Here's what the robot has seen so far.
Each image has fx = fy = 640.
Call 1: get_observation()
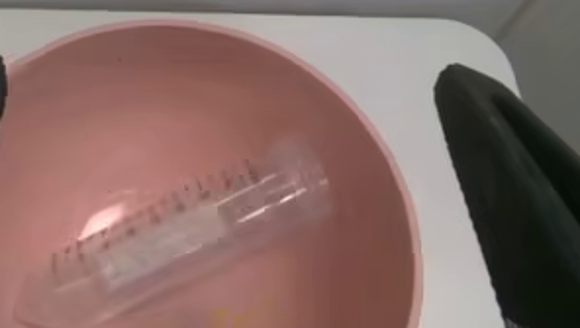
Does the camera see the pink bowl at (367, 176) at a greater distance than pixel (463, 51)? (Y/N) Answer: N.
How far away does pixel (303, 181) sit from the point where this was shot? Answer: 9.2 inches.
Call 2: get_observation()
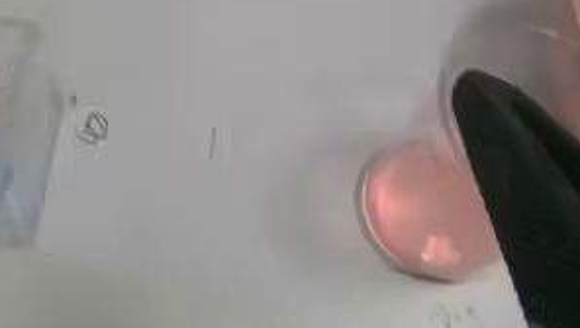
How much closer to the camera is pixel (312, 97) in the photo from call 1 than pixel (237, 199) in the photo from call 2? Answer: 4.2 inches.
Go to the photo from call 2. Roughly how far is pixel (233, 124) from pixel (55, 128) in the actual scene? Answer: 3.8 inches.
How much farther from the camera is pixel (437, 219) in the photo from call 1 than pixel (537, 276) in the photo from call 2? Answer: 7.5 inches.
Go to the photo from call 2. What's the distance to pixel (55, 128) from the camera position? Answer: 12.7 inches.
